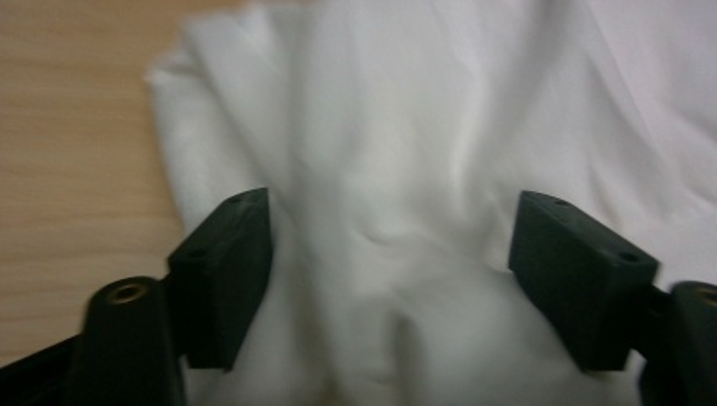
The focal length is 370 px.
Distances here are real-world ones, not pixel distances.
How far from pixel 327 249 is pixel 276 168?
43 millimetres

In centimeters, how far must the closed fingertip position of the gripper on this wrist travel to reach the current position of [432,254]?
3.8

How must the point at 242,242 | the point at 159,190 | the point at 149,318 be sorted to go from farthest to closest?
the point at 159,190, the point at 242,242, the point at 149,318

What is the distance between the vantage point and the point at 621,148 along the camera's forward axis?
0.634ft

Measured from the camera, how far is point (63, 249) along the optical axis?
11.6 cm

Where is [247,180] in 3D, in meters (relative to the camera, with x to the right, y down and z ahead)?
(-0.043, -0.009, 0.144)

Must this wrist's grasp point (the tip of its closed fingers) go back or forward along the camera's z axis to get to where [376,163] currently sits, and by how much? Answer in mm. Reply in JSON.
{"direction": "forward", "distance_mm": 50}

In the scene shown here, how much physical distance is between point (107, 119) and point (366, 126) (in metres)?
0.107

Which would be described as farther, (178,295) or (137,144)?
(137,144)

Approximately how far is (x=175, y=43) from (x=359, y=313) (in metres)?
0.158

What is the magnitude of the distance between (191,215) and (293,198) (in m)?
0.038

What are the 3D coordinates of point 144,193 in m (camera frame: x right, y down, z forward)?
(-0.077, -0.004, 0.132)

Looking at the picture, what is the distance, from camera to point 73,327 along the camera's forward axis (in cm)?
10.5

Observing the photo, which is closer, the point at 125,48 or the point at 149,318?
the point at 149,318

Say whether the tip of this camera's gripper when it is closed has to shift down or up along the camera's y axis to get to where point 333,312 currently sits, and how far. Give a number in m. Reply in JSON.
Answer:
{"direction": "down", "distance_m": 0.026}

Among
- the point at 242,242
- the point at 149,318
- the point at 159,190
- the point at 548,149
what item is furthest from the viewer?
the point at 548,149

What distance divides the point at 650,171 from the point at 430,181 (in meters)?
0.120

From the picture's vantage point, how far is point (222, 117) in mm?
162

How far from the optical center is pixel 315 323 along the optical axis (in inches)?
4.32

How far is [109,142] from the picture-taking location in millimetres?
139

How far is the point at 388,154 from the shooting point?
0.548 ft

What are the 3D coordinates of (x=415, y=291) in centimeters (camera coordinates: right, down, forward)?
(1.9, 3.0, 12.5)

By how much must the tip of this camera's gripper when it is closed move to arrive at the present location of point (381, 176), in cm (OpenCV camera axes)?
(0.0, -1.9, 4.8)

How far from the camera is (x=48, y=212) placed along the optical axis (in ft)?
0.399

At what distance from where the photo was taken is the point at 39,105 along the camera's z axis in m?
0.143

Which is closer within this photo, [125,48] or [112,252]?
[112,252]

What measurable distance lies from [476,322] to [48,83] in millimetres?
188
